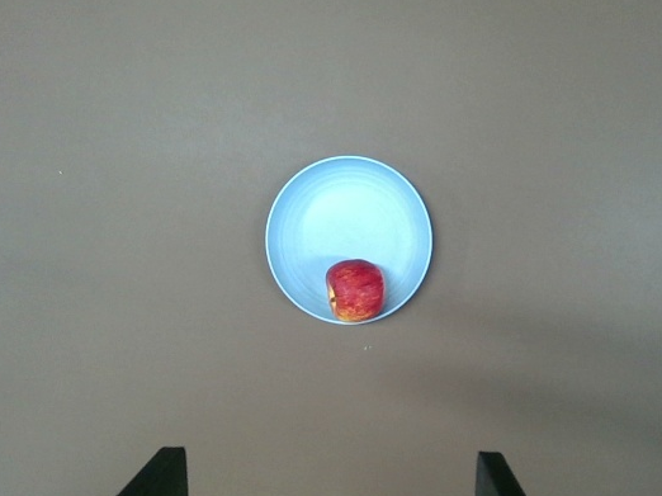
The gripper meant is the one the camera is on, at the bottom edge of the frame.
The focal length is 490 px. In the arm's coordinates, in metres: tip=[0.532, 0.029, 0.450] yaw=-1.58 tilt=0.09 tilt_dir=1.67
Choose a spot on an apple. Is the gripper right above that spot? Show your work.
Apple: pixel (354, 282)
Where the gripper would land: (386, 310)
Offset right in the image ~ -0.033 m
Offset up in the image ~ 0.039 m
Image right, in the arm's axes = (cos(yaw), sin(yaw)) = (cos(-1.58), sin(-1.58)) = (-0.009, -1.000)
Image up, in the arm's axes = (-sin(yaw), cos(yaw)) = (1.000, -0.009)
Move = offset right * image right + offset up * image up = -0.033 * (-0.009, -1.000) + 0.039 * (1.000, -0.009) = (0.039, 0.033) m
Target = tip + move = (0.532, 0.029) + (0.039, 0.033) = (0.571, 0.062) m
Distance to move = sqrt(0.039**2 + 0.033**2) = 0.051 m
Lined up (within 0.02 m)? 0.051 >= 0.02, so no
